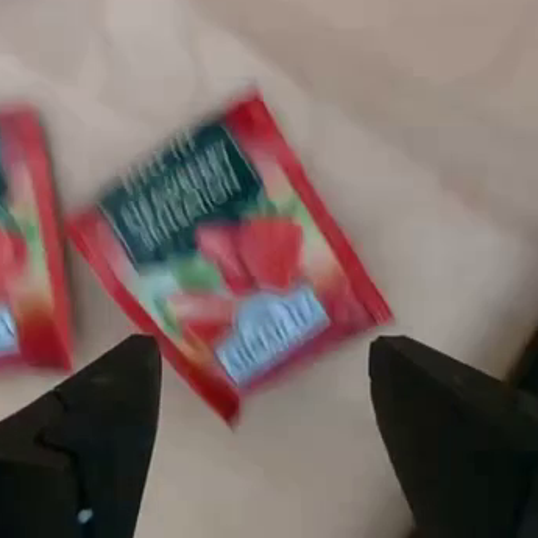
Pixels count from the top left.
Query: I'd like to know the width of the red strawberry sachet at pixel (211, 242). Measure in mm. A rough figure will do.
Result: roughly 63mm
